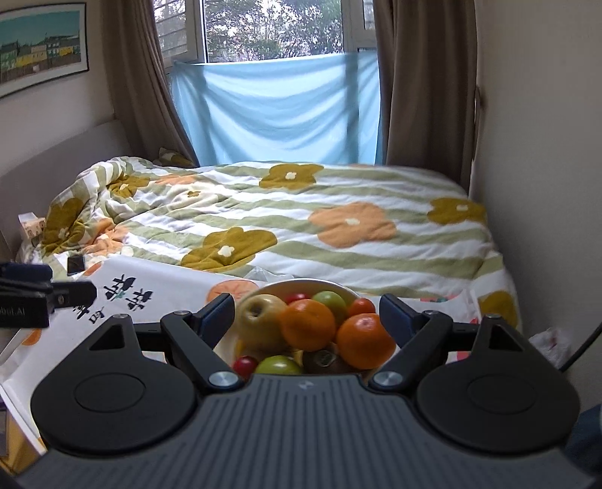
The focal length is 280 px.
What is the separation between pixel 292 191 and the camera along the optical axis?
1138 millimetres

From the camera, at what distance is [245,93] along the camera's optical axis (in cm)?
150.0

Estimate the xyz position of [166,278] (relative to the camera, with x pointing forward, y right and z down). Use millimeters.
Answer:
(454, -247, 85)

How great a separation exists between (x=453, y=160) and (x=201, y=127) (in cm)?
152.0

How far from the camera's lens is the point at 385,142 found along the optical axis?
141.9cm

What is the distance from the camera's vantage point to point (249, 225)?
928mm

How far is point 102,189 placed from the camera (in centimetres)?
104.8

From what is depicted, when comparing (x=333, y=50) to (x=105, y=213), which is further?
(x=333, y=50)

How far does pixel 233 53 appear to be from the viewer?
4.550 ft

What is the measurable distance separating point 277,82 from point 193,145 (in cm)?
70.8

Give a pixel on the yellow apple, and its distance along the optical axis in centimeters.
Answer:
[259,319], 29.5 centimeters

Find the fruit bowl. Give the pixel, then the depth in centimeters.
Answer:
[338, 287], 37.0 centimeters

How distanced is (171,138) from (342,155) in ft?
3.69

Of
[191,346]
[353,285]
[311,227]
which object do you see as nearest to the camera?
[191,346]

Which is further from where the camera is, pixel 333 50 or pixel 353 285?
pixel 333 50

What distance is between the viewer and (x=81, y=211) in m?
0.93

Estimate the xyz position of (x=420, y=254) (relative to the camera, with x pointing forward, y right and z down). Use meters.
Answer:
(0.741, 0.326, 0.067)

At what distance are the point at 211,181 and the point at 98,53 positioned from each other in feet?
4.27

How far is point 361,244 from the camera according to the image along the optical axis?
2.665 feet
